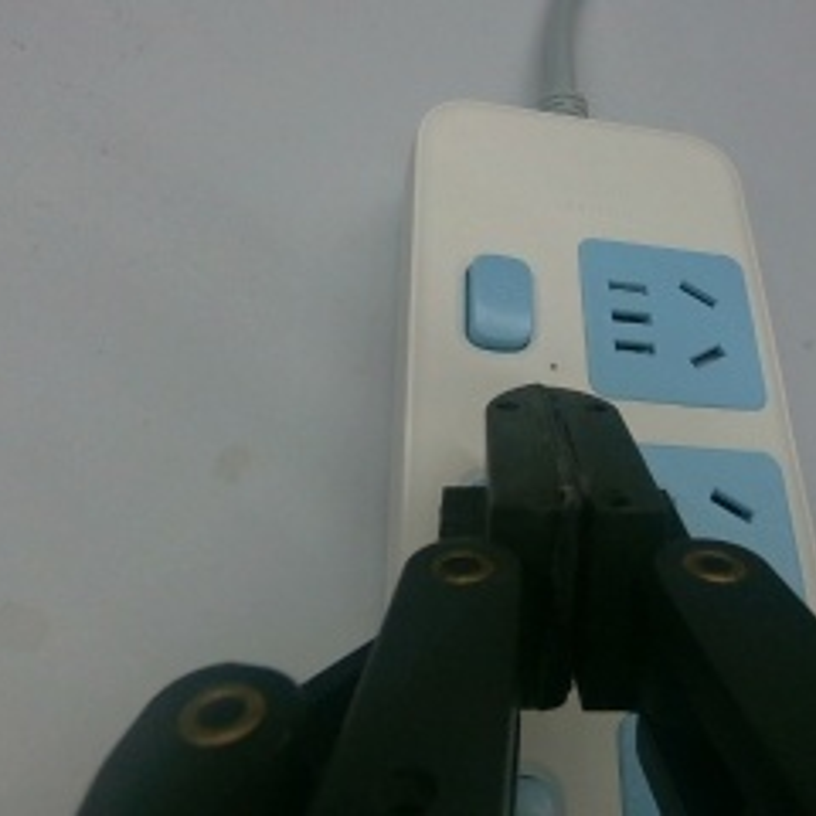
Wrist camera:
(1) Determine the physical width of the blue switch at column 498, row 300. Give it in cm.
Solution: 1.1 centimeters.
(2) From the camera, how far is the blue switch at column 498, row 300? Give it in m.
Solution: 0.129 meters.
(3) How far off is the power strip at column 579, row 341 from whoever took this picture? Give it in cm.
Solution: 13.2 centimeters.
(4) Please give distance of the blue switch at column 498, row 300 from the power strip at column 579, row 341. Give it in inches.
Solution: 0.6 inches.
